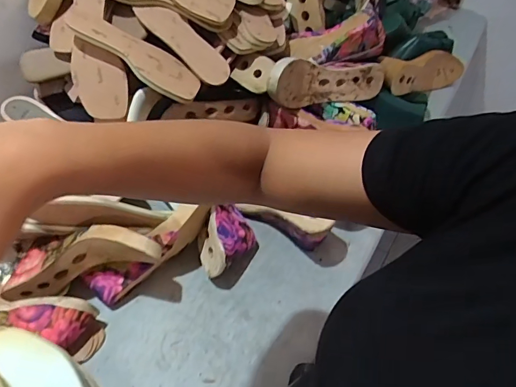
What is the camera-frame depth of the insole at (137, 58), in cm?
66.8
